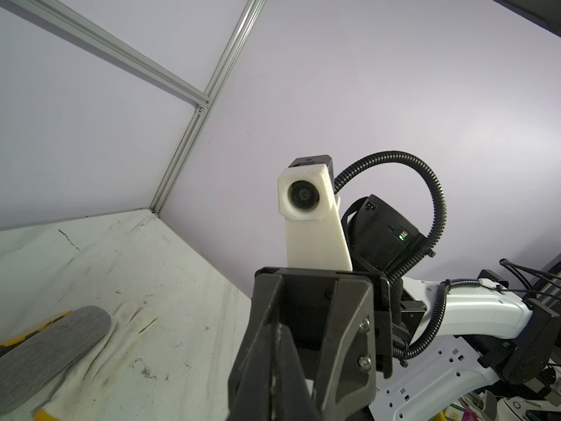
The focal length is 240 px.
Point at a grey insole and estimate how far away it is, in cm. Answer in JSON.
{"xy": [39, 350], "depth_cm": 31.4}
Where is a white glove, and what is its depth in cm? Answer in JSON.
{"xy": [101, 357], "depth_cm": 36.6}
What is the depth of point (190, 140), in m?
0.770
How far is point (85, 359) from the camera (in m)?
0.352
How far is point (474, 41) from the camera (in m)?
0.559
